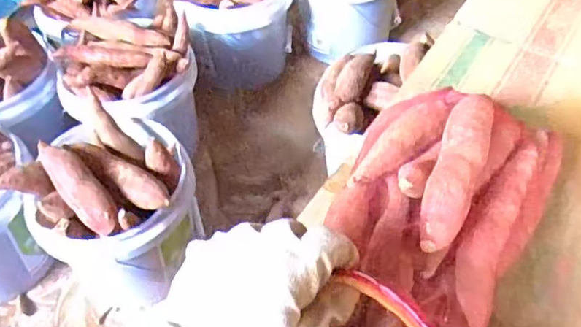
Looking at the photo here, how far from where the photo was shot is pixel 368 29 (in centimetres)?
105.8

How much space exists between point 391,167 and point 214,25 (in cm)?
62.0

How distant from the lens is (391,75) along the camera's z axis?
796 mm

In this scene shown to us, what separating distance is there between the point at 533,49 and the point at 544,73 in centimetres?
3.8

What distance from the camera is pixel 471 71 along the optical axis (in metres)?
0.639

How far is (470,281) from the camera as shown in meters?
0.397

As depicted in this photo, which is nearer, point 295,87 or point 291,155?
point 291,155

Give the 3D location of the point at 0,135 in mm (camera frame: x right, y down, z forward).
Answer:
(-400, -39, 768)

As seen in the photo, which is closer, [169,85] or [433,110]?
[433,110]

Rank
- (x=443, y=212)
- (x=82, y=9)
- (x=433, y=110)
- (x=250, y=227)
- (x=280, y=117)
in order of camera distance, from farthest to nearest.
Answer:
(x=280, y=117)
(x=82, y=9)
(x=433, y=110)
(x=443, y=212)
(x=250, y=227)

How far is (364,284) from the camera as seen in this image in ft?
1.075

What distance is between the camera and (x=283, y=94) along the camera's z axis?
1.107 m

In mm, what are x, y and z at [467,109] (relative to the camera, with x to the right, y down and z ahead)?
(137, -42, 450)

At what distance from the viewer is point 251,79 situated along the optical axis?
43.79 inches

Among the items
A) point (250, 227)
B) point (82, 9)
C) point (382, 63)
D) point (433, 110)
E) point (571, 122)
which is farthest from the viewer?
point (82, 9)

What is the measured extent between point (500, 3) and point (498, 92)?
16.2 centimetres

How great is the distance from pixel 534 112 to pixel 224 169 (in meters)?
0.527

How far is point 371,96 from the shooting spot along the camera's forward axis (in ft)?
2.484

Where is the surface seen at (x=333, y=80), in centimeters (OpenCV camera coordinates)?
(5.7, -11.1, 76.3)

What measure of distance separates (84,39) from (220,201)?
0.335 metres

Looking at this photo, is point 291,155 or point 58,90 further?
point 291,155

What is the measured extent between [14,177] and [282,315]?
517 mm

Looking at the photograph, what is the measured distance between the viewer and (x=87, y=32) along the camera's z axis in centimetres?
87.9
